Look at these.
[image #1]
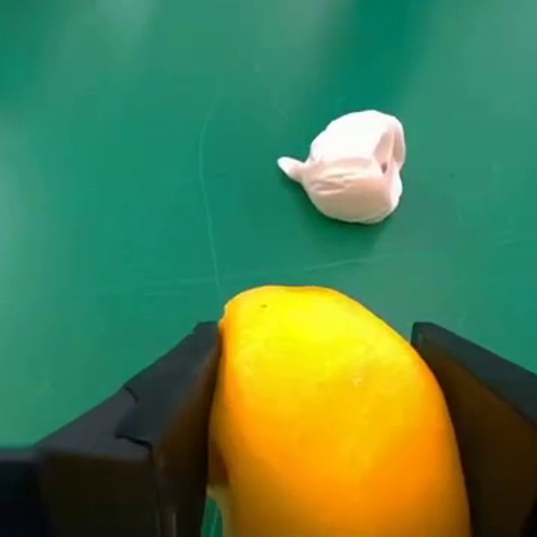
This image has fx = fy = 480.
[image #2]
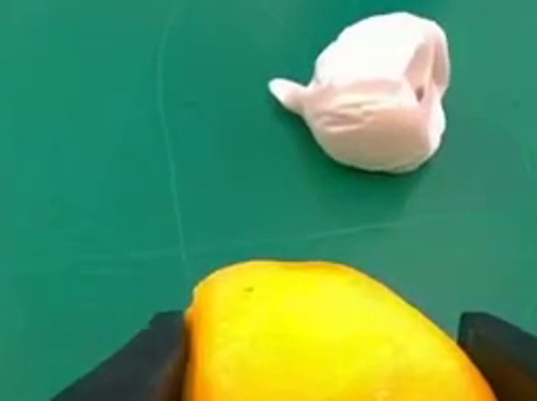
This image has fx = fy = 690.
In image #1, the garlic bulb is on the right.
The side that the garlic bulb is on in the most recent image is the right.
